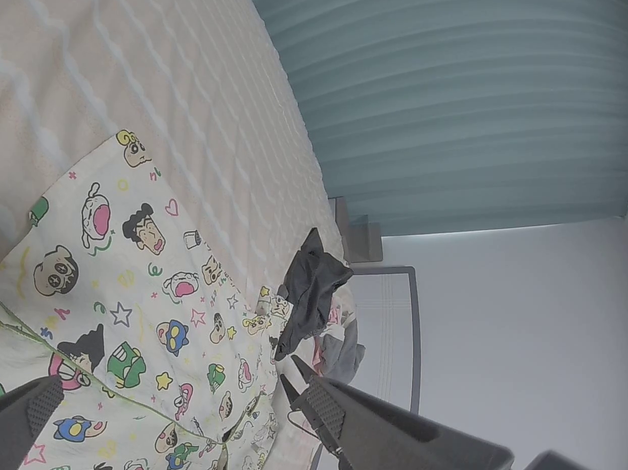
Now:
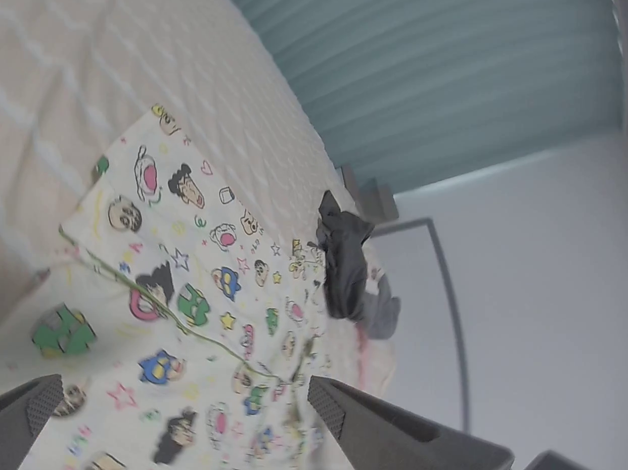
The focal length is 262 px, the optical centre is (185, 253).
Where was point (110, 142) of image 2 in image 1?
[57, 178]
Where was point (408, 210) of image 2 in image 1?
[393, 255]
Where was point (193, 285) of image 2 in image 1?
[131, 344]
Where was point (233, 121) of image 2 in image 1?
[224, 149]
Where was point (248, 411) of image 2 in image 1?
[170, 466]
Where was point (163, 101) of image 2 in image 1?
[139, 124]
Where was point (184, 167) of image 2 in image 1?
[145, 207]
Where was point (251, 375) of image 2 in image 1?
[179, 433]
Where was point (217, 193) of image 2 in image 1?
[180, 236]
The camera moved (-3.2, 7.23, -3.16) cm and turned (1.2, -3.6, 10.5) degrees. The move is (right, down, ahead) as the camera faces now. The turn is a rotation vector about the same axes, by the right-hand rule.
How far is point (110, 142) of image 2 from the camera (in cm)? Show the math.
Match in image 1: (57, 178)
Lens distortion: too large to triangulate
Depth by eye ≈ 25.9 cm
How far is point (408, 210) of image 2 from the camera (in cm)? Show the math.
Match in image 1: (393, 255)
Lens distortion: too large to triangulate
Depth by eye ≈ 142.0 cm
